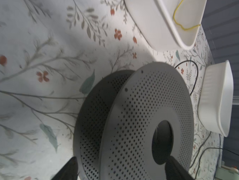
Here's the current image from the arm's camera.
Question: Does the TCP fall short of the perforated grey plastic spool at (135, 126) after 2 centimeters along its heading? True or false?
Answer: True

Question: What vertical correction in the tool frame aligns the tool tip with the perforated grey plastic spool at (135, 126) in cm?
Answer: Up by 0.4 centimeters

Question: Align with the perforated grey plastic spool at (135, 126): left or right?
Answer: Right

